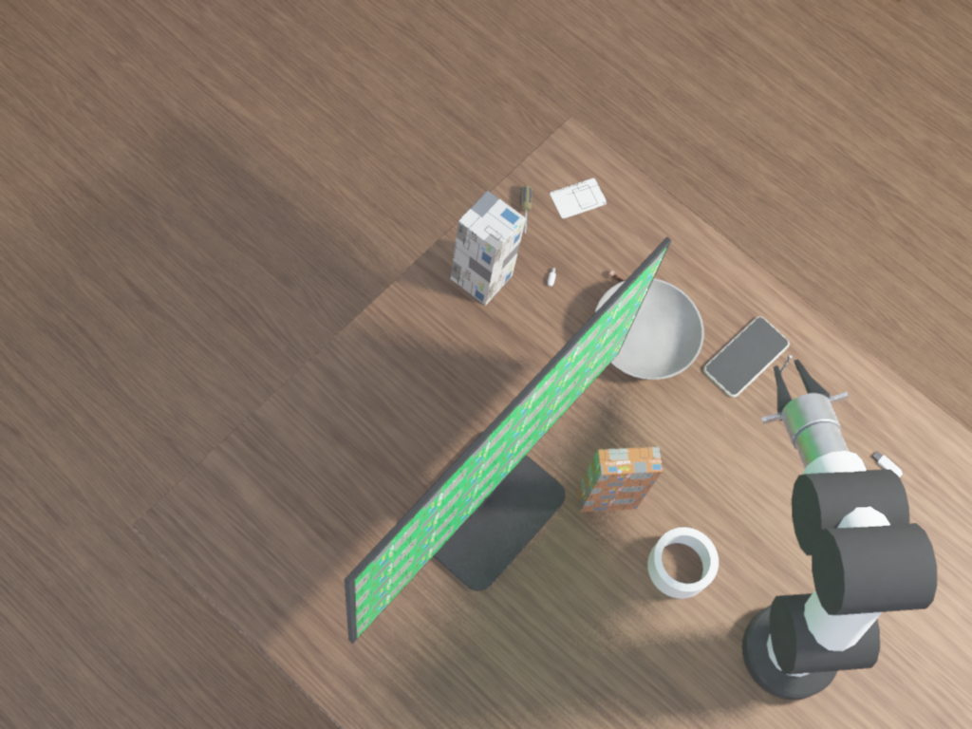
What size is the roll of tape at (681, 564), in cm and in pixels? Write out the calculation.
True span ≈ 10.8 cm
Edges: (658, 588), (707, 538)
Span in the image = √((707 - 658)² + (588 - 538)²) = 70 px
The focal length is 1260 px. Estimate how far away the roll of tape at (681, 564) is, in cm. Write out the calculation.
Distance from the camera = focal length × true span / span in the image = 1260 × 10.8 / 70 = 194.4 cm
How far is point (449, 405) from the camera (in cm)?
201.4
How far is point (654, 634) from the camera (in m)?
1.900
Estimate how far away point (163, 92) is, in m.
3.104
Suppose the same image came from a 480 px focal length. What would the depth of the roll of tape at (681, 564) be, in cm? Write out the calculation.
Distance from the camera = focal length × true span / span in the image = 480 × 10.8 / 70 = 74.1 cm
